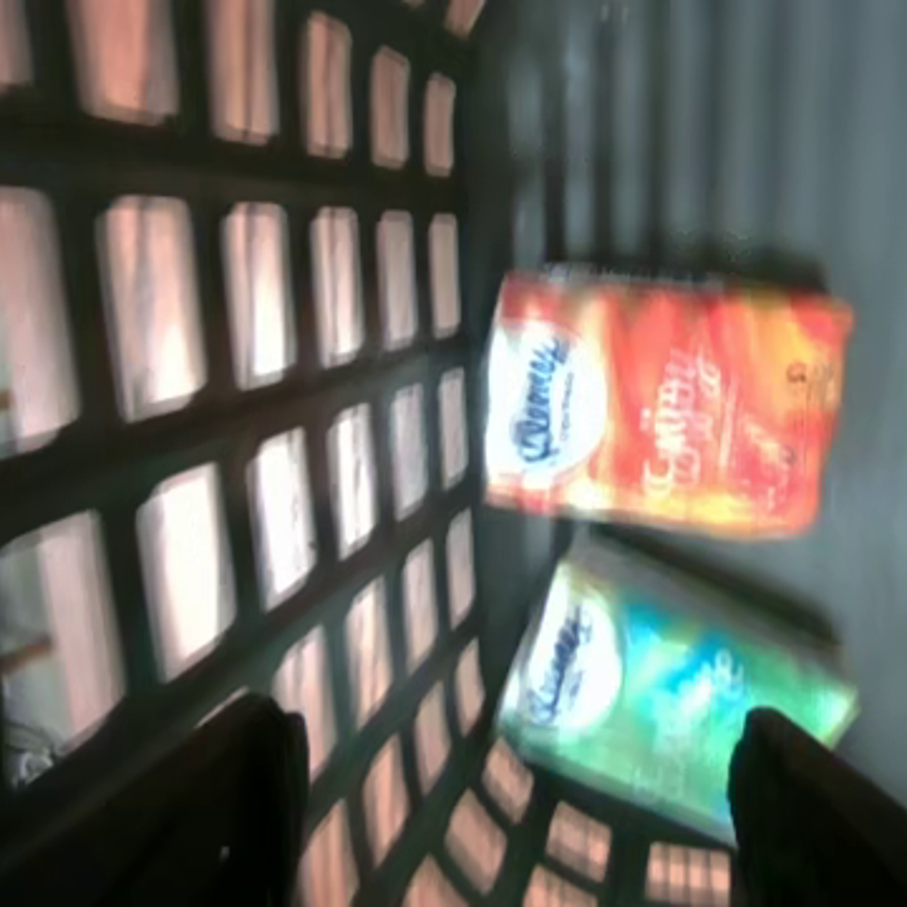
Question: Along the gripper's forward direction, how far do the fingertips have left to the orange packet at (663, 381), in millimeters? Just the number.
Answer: 95

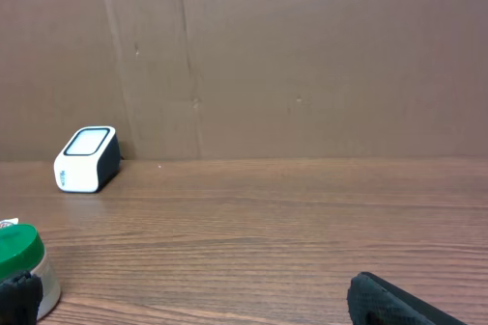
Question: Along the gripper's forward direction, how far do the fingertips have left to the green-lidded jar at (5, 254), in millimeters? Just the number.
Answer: 160

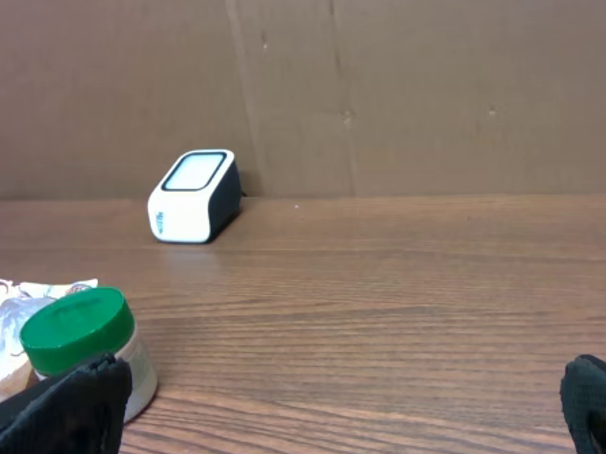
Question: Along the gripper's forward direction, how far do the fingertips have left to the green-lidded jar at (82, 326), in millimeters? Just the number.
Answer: 163

